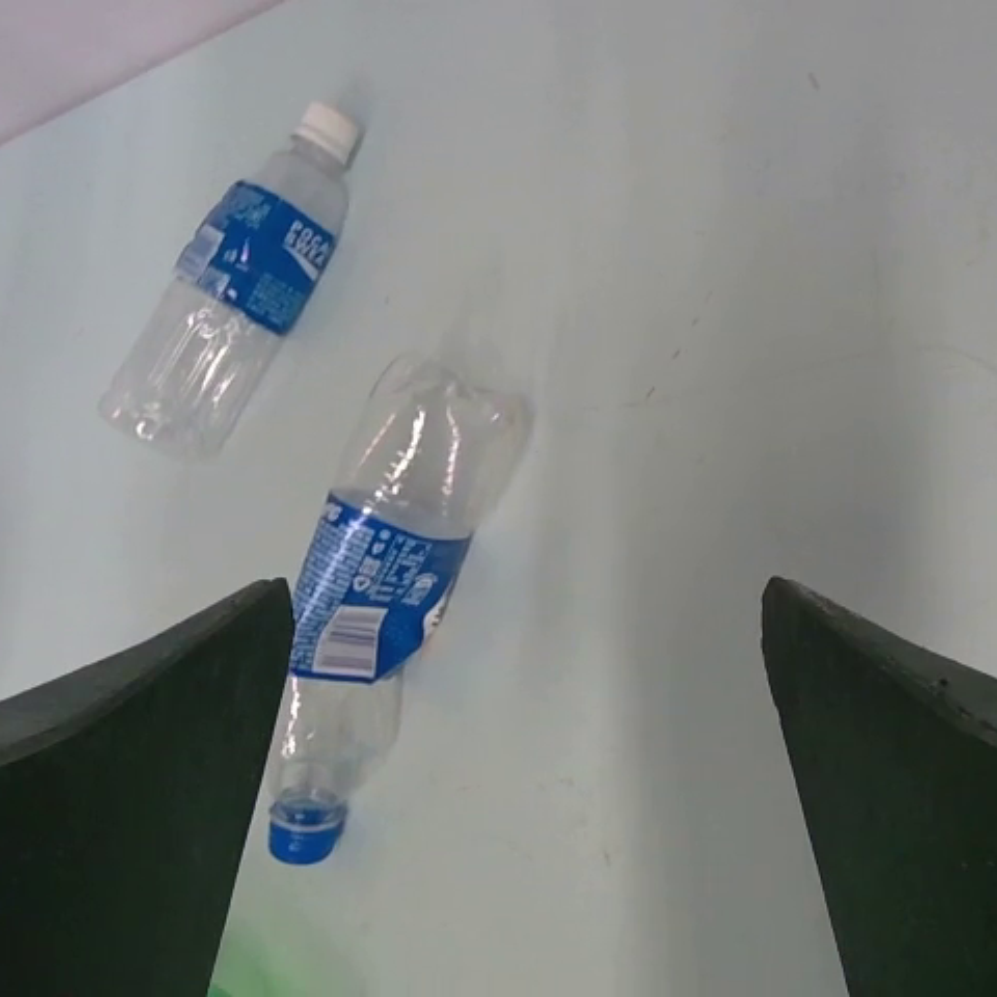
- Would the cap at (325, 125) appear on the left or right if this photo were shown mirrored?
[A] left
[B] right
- [B] right
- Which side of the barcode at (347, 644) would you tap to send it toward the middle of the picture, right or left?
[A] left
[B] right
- [A] left
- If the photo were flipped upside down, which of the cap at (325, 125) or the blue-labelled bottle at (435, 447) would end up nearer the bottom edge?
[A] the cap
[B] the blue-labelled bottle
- [A] the cap
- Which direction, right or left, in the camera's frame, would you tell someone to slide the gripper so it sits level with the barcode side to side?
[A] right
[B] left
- [B] left
